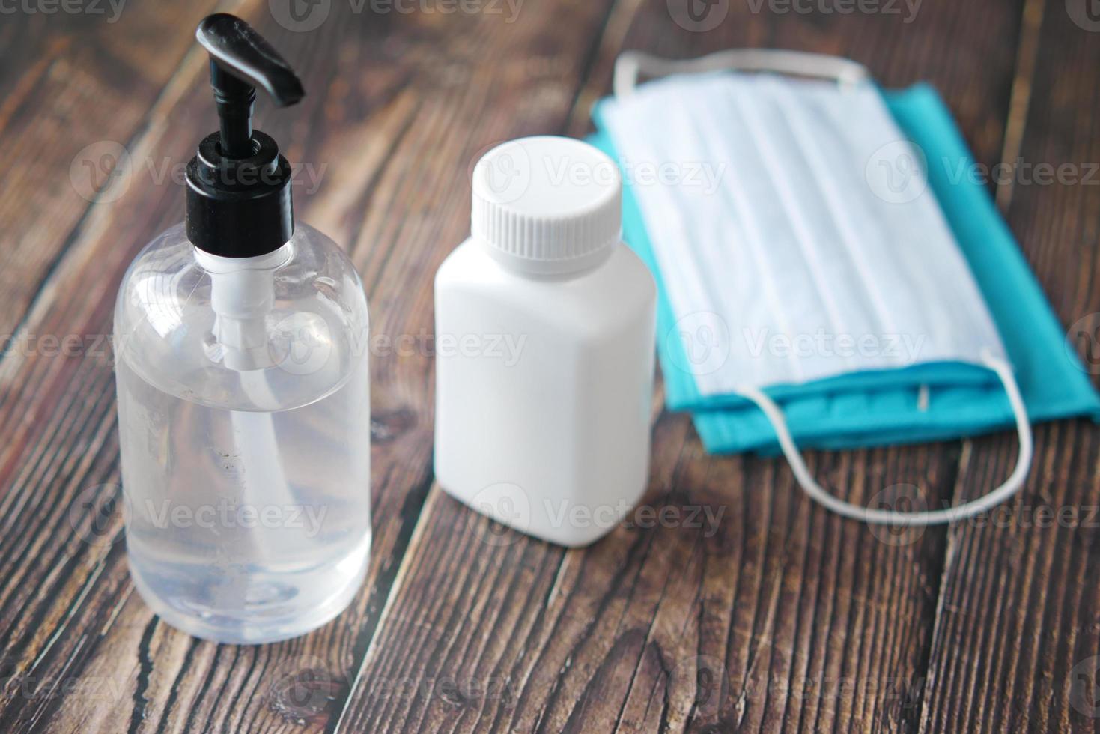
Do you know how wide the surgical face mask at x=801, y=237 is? Roughly 9.8 cm.
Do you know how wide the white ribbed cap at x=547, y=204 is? Roughly 3.8 cm.
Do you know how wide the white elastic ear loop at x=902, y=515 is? Roughly 6.9 cm.
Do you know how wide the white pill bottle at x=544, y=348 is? Roughly 5.8 cm.
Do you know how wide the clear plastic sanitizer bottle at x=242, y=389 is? Roughly 6.3 cm.
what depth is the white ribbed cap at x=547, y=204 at About 49.3 cm from the camera.
